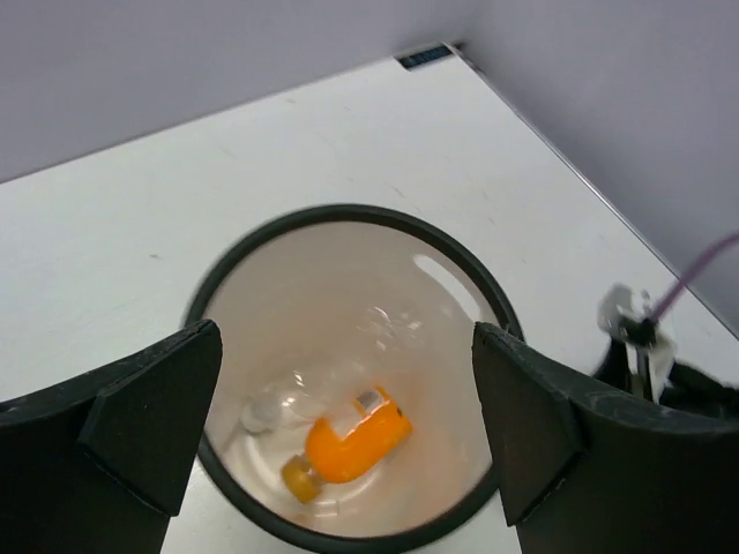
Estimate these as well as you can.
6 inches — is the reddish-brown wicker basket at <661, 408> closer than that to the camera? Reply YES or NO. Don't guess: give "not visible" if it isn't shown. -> not visible
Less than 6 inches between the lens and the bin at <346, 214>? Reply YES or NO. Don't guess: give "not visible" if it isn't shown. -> NO
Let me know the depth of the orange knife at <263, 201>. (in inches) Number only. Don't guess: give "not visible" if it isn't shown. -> not visible
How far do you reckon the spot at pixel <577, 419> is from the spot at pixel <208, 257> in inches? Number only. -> 19.5
